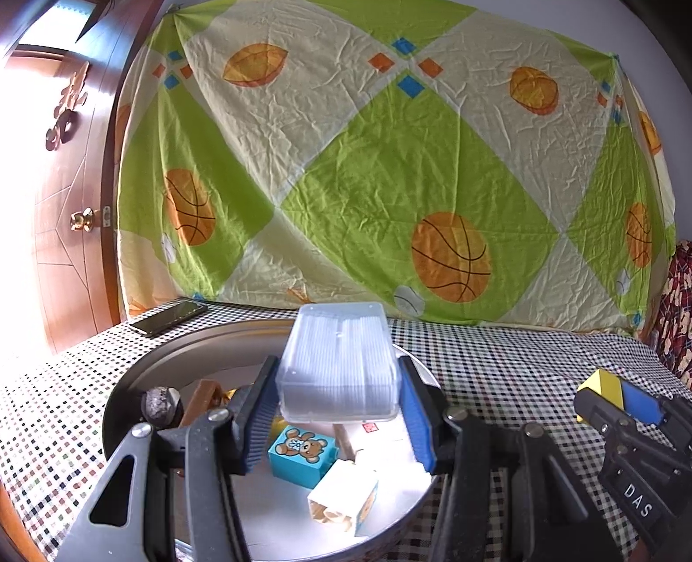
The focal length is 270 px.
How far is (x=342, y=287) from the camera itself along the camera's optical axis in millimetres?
506

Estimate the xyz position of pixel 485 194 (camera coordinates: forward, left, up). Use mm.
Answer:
(410, -241, 153)

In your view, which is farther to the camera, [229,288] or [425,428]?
[229,288]

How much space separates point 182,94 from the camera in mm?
415

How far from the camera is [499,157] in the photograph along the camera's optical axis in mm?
391

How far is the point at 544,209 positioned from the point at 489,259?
0.157 meters

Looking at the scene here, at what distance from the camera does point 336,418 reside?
0.338 feet

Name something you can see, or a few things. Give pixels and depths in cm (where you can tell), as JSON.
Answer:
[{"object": "white block", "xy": [344, 491], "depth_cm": 12.4}, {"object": "black phone", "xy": [167, 316], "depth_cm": 42.2}, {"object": "round metal tin", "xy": [137, 371], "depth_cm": 17.6}, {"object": "blue bear block", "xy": [302, 453], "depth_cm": 15.4}, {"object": "wooden door", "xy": [66, 202]}, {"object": "dark red patterned fabric", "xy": [683, 309]}]

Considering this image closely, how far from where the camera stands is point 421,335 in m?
0.442

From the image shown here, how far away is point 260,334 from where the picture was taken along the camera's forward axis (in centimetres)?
30.7

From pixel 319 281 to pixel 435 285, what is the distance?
8.40 inches

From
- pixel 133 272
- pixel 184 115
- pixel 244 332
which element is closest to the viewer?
pixel 244 332

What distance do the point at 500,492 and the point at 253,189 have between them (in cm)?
55.7

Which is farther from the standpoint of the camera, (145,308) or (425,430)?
(145,308)

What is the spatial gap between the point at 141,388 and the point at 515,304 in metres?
0.587

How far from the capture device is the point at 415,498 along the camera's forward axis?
0.139 m

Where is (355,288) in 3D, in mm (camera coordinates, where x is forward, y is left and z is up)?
(503, -18, -15)

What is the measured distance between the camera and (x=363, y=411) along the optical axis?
102mm
